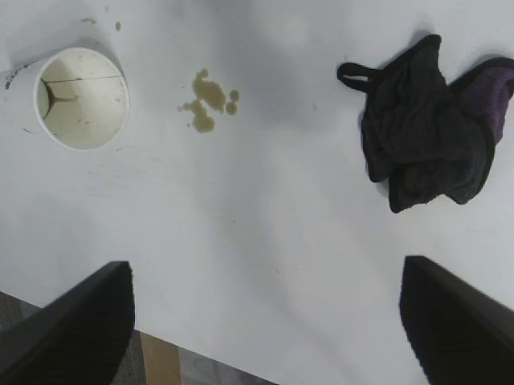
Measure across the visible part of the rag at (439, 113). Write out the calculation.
Physical span ≈ 10.4 cm
Opposite edges: (417, 42), (467, 201)
Span in the image = √((467 − 417)² + (201 − 42)²) = 167 px
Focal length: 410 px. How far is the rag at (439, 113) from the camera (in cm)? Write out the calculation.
Distance = focal length × physical span ÷ span in the image = 410 × 10.4 ÷ 167 = 25.5 cm
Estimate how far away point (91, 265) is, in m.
0.457
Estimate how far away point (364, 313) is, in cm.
33.3
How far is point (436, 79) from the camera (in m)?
0.250
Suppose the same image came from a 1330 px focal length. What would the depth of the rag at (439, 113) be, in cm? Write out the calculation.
Distance = focal length × physical span ÷ span in the image = 1330 × 10.4 ÷ 167 = 82.8 cm
